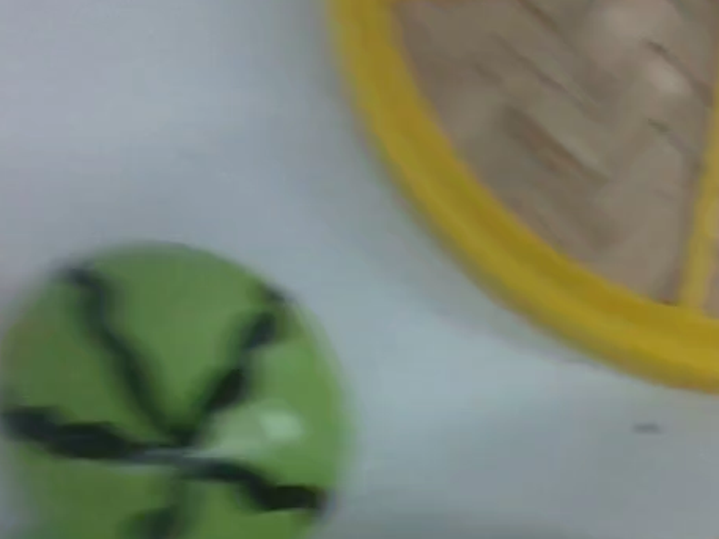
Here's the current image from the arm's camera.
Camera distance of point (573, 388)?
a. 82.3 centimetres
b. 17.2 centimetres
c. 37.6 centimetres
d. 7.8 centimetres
c.
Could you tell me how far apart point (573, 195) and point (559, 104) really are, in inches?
1.0 inches
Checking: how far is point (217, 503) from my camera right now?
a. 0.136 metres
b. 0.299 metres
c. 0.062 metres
b.
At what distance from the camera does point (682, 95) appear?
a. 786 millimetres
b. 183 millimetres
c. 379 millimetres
c.
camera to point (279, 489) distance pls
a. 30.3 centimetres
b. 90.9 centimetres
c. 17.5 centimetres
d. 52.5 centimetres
a.
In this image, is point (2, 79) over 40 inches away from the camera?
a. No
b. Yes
a.
